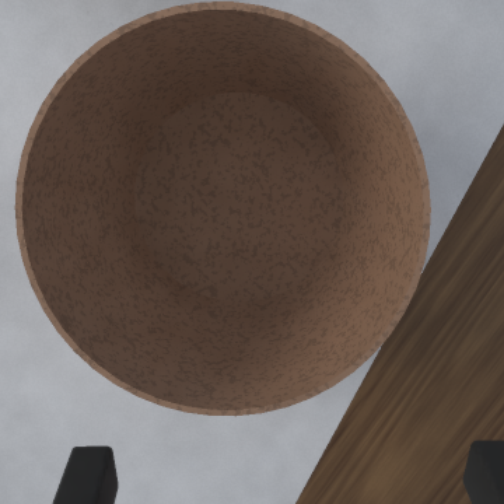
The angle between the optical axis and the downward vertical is 10 deg.
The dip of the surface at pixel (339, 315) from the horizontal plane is 80 deg.
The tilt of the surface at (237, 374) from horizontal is 83 deg.
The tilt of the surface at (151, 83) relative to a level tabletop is 77 deg.
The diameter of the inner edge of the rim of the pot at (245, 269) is 11.0 cm.
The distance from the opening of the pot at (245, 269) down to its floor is 7.0 cm.
